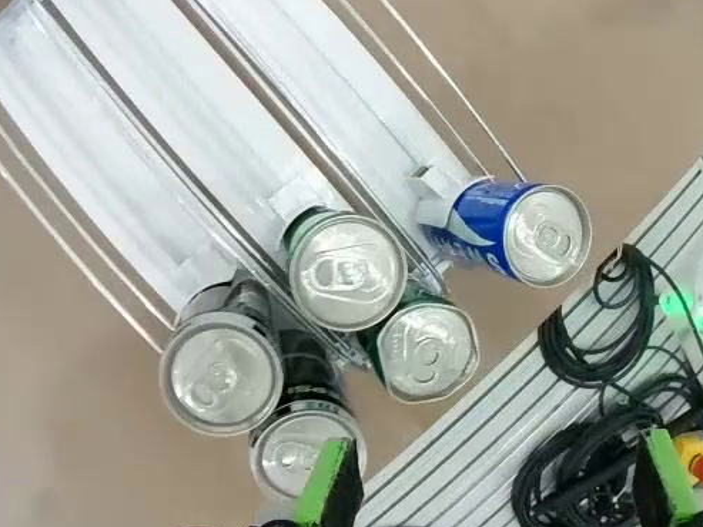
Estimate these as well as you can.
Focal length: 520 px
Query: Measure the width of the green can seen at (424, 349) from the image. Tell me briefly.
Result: About 4.9 centimeters.
